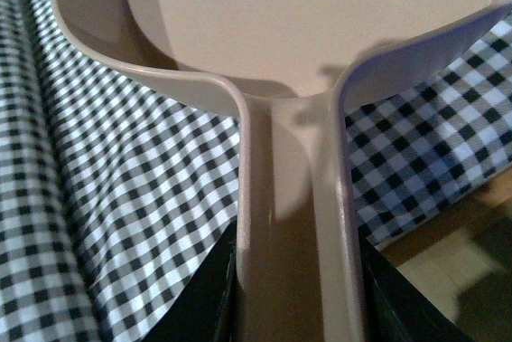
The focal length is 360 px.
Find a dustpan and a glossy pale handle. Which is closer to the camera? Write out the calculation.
Dustpan: pixel (279, 33), depth ~ 18.0 cm
Glossy pale handle: pixel (299, 297), depth ~ 8.9 cm
Compare the depths: 8.9 < 18.0
Closer: glossy pale handle
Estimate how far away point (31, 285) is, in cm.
28.4
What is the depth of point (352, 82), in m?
0.100
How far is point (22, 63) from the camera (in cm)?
45.5
